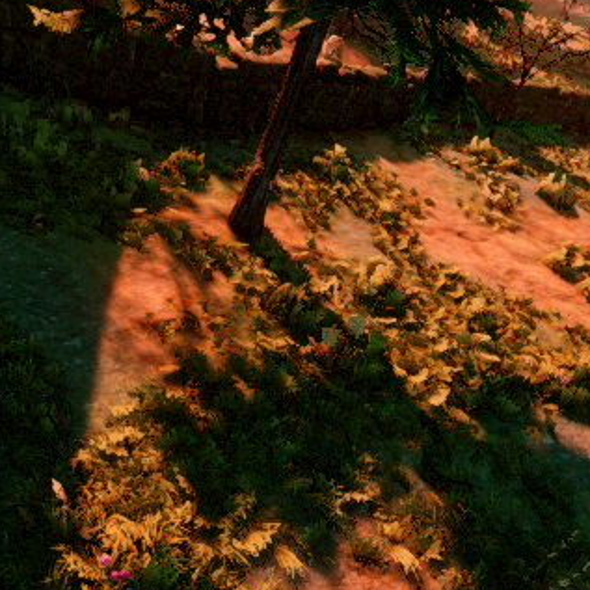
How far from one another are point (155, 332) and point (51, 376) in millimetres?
1139

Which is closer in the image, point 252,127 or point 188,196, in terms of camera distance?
point 188,196

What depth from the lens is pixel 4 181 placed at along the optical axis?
635 cm

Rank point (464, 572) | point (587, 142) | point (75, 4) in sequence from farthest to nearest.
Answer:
point (587, 142) → point (75, 4) → point (464, 572)

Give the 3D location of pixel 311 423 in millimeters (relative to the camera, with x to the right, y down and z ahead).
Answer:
(125, 1093, 5012)

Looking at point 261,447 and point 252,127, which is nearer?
point 261,447

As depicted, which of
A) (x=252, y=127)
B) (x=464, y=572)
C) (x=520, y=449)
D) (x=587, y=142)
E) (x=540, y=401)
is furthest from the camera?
(x=587, y=142)

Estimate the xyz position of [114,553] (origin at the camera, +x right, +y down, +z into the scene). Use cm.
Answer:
(-107, 153, 335)

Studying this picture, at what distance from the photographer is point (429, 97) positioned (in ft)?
13.5

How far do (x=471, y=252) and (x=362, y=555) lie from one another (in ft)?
18.5

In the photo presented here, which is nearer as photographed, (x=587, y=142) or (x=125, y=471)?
(x=125, y=471)

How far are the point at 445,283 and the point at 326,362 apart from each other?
290cm

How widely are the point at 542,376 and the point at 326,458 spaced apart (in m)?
3.30

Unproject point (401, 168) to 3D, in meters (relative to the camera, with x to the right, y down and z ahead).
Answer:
(1.76, -2.14, 10.60)

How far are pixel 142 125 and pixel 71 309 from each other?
4.51 metres

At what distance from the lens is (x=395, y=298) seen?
22.6 feet

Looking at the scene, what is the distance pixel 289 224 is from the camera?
7854 millimetres

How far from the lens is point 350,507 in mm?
4592

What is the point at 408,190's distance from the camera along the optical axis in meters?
10.0

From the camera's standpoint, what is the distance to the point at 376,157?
34.9ft

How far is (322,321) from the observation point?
6358mm

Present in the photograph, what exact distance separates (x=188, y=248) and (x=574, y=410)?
14.6 feet

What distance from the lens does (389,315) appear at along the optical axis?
6835 mm
